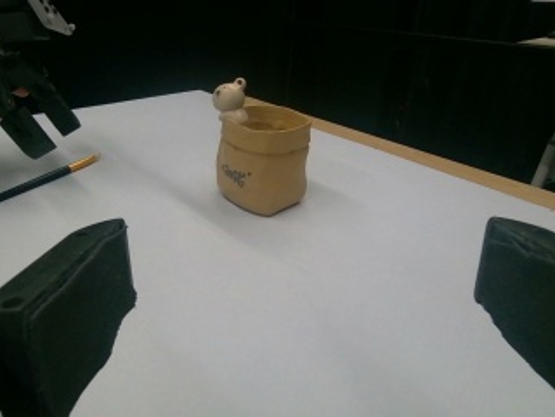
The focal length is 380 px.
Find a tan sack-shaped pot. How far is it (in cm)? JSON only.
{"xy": [264, 143], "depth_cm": 29.5}
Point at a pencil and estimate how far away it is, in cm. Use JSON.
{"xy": [70, 169], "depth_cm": 38.6}
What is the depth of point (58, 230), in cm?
29.6
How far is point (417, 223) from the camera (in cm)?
32.9
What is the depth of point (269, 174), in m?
0.31
